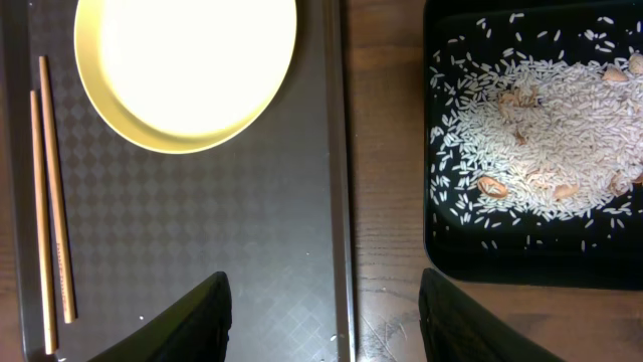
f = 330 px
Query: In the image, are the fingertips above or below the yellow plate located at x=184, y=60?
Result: below
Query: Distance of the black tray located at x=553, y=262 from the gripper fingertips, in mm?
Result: 202
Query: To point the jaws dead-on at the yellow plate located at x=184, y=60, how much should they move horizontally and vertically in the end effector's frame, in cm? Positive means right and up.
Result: -11.0, 4.9
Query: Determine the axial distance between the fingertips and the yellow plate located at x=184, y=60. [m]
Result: 0.207
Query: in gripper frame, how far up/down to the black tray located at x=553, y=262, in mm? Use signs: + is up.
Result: -70
